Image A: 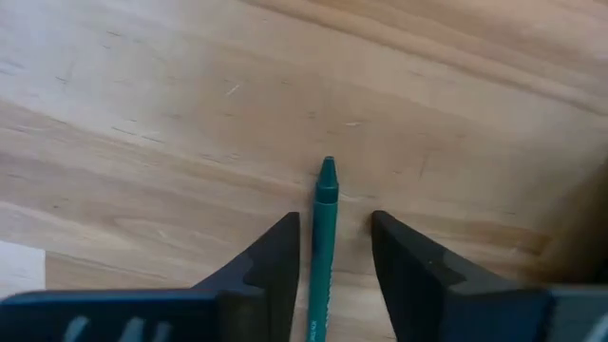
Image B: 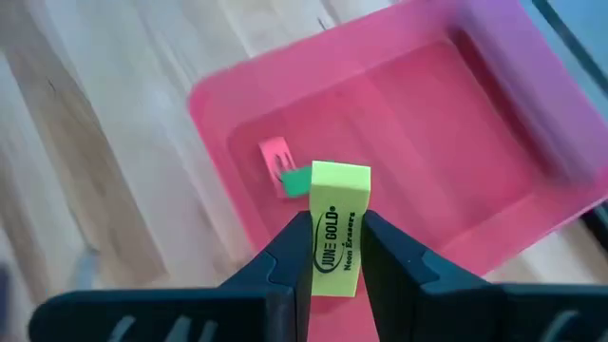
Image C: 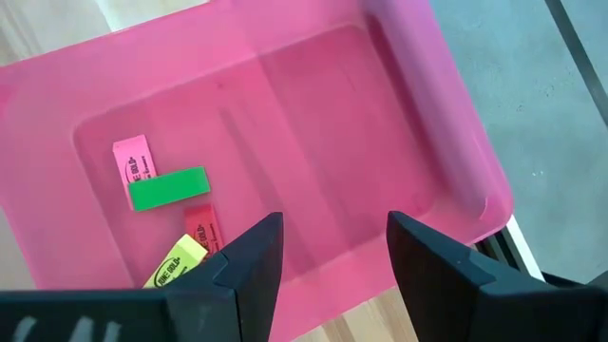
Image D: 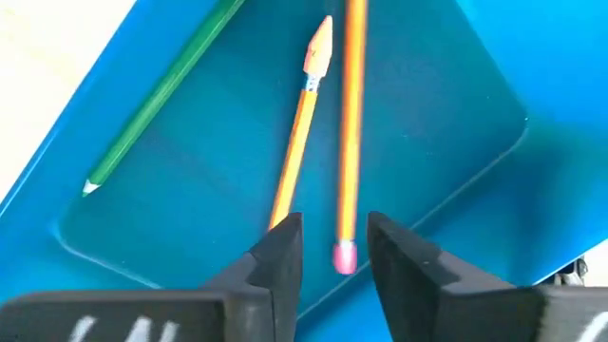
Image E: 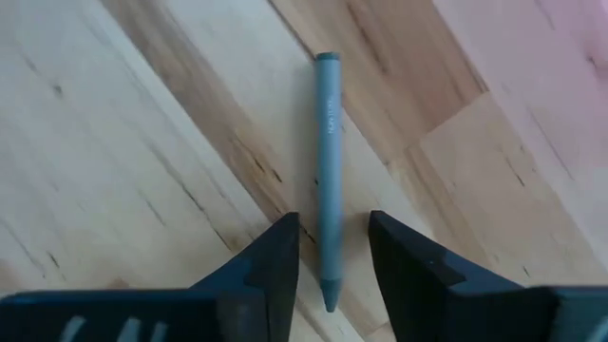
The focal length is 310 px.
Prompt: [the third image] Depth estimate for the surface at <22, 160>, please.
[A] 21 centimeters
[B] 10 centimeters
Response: A

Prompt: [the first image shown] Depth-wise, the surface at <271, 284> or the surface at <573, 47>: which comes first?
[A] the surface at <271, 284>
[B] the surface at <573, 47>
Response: A

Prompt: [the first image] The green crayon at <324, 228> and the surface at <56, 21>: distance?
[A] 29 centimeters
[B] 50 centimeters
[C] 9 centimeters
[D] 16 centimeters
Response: C

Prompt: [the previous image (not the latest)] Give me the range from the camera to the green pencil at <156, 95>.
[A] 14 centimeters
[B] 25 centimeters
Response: A

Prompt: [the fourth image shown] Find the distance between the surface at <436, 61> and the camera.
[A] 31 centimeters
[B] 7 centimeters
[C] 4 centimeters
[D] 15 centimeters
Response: D

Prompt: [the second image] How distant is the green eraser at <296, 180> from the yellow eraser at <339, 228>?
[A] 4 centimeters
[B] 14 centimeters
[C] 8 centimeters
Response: B

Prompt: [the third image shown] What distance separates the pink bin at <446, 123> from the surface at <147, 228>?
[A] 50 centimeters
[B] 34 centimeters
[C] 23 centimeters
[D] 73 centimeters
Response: C

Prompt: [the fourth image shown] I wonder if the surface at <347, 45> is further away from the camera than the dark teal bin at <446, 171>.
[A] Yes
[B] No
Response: B

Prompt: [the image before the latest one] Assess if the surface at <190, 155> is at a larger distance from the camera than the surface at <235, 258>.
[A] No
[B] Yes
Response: A

